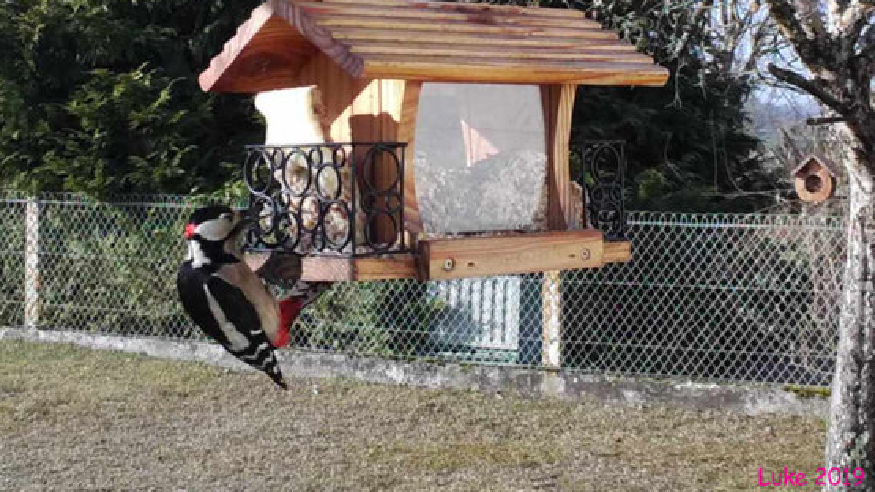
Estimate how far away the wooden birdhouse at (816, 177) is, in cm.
678.9
